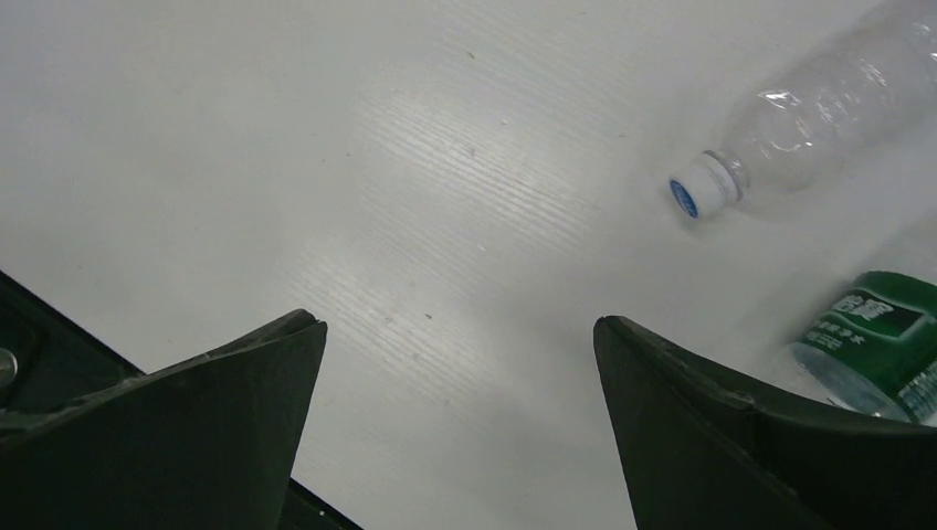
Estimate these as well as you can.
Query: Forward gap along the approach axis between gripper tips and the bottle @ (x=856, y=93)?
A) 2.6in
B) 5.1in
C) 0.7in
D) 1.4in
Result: B
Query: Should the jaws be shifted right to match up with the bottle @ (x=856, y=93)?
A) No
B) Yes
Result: B
